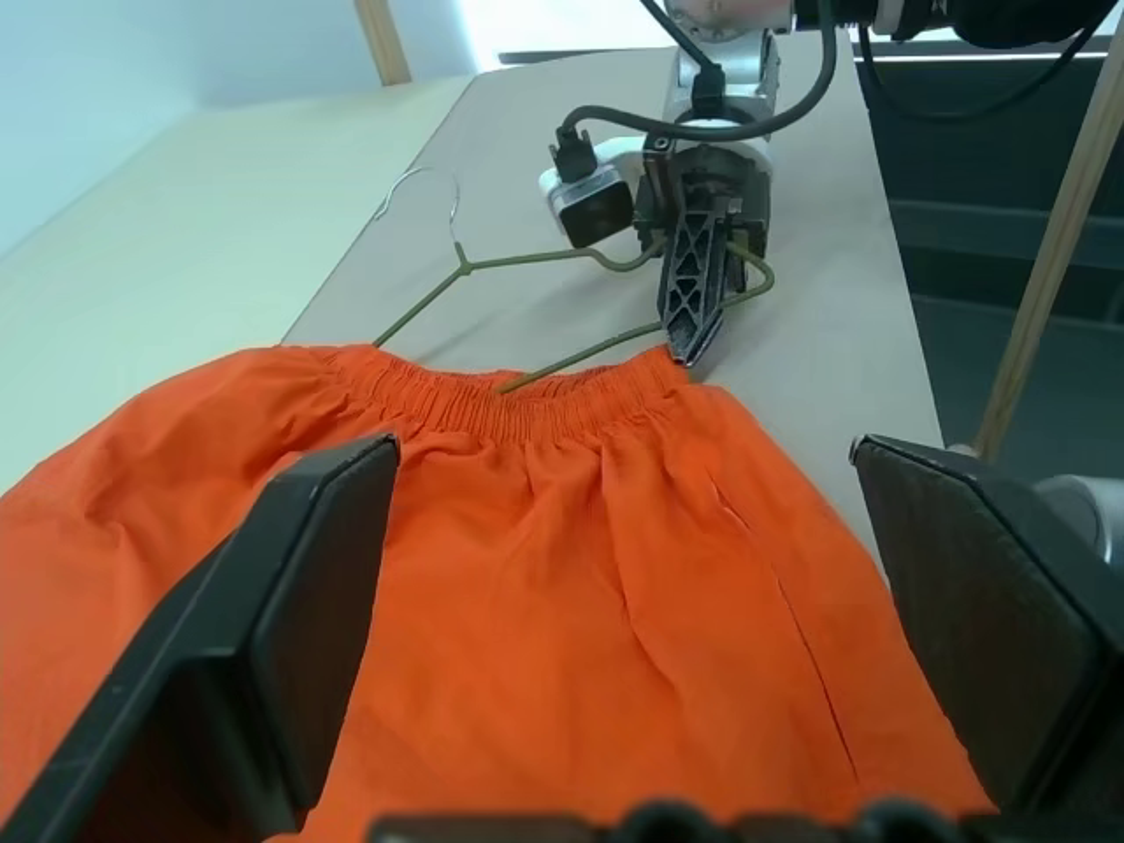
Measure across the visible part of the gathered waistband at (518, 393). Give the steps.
Real size ~ 16.3 cm
Edges: (355, 393), (666, 393)
Size in the image = 666 - 355 = 311 px
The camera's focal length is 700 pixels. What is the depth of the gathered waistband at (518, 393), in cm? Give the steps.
Depth = focal length * real size / size in the image = 700 * 16.3 / 311 = 36.7 cm
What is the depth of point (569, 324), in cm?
43.4
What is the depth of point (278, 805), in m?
0.068
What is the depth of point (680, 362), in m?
0.346
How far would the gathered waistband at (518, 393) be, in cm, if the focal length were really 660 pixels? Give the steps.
Depth = focal length * real size / size in the image = 660 * 16.3 / 311 = 34.6 cm
